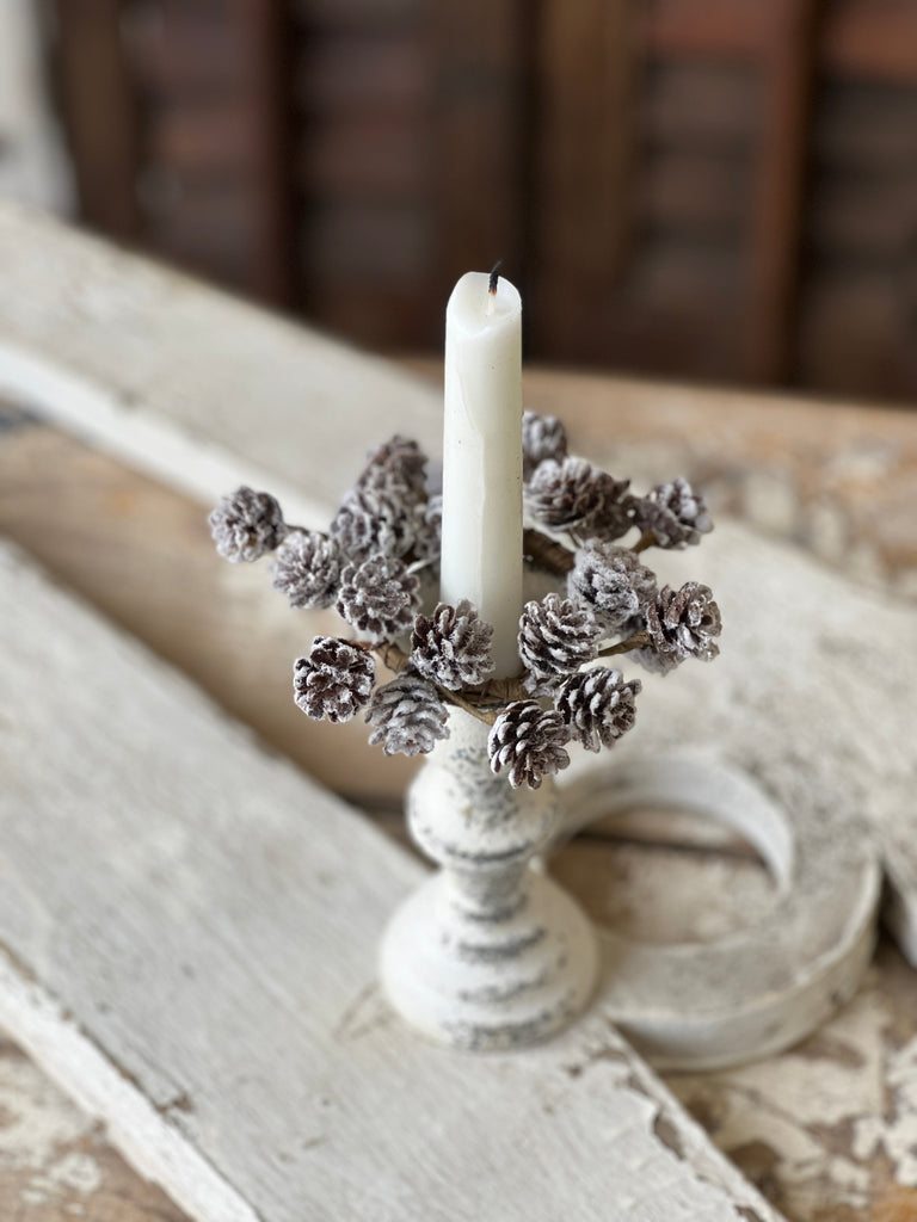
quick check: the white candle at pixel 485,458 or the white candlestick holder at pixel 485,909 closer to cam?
the white candle
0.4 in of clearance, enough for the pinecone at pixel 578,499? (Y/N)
N
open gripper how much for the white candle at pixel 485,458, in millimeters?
21 mm
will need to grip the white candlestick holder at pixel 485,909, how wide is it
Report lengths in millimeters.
58 mm
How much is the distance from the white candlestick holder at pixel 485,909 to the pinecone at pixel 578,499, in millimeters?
141 mm
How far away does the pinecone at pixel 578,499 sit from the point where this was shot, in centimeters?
65.9 cm
